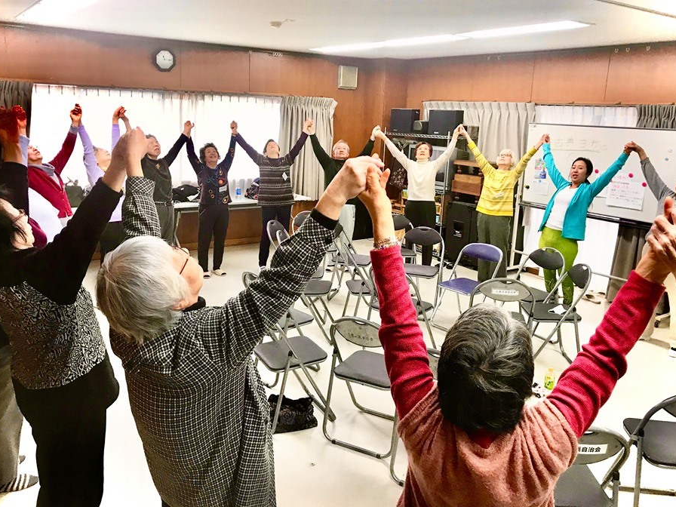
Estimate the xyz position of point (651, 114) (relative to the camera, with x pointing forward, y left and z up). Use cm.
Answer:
(552, -319, 142)

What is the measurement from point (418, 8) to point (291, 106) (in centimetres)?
390

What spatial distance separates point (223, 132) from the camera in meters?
7.41

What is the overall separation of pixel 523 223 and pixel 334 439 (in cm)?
462

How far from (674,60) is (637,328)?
5.52 metres

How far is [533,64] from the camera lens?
667 centimetres

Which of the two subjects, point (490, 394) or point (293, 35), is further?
point (293, 35)

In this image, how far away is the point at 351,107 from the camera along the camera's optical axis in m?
8.38

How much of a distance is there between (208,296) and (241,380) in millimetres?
4225

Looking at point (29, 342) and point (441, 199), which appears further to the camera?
point (441, 199)

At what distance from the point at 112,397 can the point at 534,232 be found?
19.5 ft

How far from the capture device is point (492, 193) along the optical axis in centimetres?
585

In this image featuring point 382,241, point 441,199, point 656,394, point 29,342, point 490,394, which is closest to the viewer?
point 490,394

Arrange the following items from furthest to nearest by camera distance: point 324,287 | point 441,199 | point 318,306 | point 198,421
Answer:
point 441,199 > point 318,306 > point 324,287 > point 198,421

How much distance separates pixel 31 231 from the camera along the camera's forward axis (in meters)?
1.78

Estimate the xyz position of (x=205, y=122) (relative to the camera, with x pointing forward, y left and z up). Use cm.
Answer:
(725, 176, 174)

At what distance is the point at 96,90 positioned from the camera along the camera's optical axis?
20.8 feet

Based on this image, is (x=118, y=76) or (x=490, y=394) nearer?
(x=490, y=394)

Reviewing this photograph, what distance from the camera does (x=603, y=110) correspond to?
19.8 feet

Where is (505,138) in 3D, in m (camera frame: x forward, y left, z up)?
(6.98, -2.15, 1.48)

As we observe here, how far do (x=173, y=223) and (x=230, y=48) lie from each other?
8.67ft

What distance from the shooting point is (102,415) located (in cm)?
184

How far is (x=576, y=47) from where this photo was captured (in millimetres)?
6028
